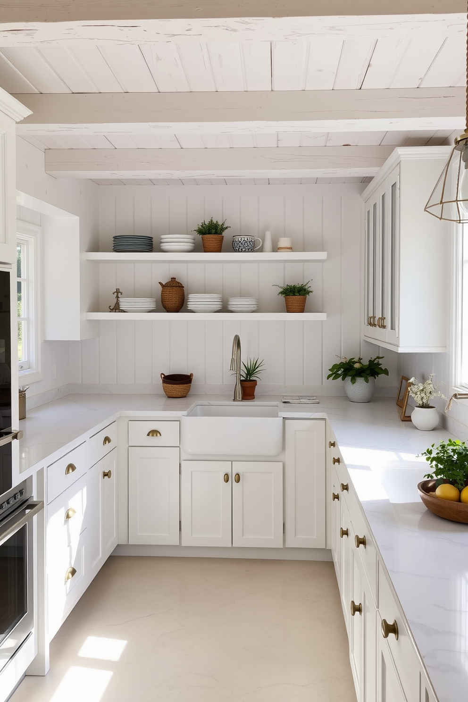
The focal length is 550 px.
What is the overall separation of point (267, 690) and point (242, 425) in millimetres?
1364

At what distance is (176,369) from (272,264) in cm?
100

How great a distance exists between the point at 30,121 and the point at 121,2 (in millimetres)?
917

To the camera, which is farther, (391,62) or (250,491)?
(250,491)

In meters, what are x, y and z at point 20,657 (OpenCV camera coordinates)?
(-0.79, 1.14, 2.05)

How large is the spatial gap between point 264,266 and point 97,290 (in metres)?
1.19

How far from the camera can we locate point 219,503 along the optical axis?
10.7 feet

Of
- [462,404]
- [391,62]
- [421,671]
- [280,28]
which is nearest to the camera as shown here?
[421,671]

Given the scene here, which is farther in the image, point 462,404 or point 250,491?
point 250,491

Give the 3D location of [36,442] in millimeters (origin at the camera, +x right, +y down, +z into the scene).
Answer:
(-886, 409, 2469)

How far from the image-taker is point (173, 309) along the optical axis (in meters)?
3.71

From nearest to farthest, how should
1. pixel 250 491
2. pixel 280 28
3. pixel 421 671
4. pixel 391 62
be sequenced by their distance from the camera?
1. pixel 421 671
2. pixel 280 28
3. pixel 391 62
4. pixel 250 491

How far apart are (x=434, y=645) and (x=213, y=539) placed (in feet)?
7.79

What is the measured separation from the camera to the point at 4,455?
1.88m

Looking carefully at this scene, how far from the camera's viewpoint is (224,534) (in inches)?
128

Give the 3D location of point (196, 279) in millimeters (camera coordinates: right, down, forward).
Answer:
(-266, -504, 3865)

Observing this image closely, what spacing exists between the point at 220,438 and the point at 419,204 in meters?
1.65

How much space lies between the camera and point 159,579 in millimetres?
3086

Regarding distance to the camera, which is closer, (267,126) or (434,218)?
(267,126)

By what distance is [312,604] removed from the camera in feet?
9.20

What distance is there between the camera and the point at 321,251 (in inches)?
148

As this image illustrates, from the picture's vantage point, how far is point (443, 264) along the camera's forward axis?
263cm

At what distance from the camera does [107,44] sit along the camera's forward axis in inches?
62.4
